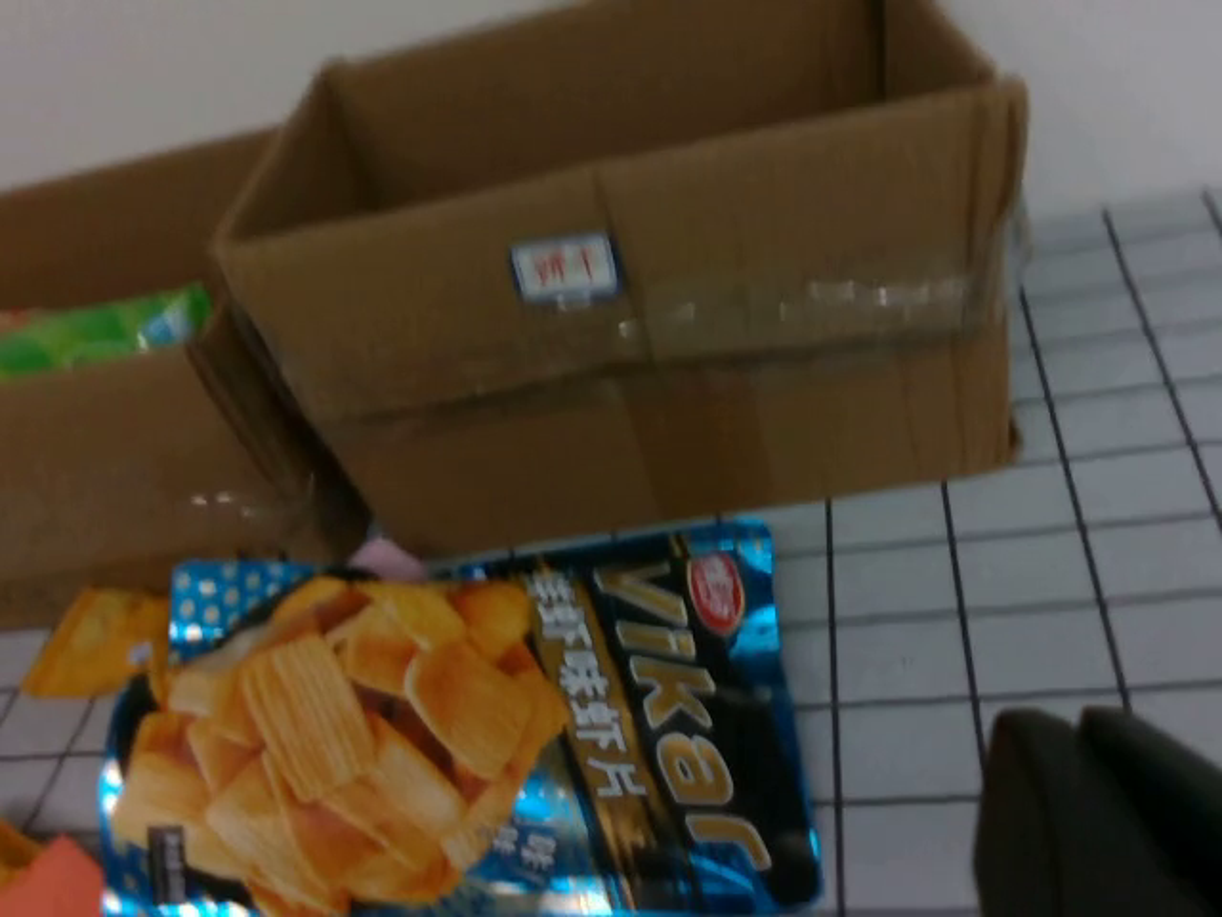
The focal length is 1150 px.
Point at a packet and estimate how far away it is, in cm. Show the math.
Pixel: (554, 734)
Endpoints: (114, 729), (791, 717)
Size in the image = sqrt((791 - 114)^2 + (729 - 717)^2) = 677 px
Real size: about 24.4 cm
Distance = focal length * real size / size in the image = 1150 * 24.4 / 677 = 41.4 cm
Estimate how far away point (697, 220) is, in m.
0.399
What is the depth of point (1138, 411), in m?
0.492
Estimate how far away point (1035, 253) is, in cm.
59.3
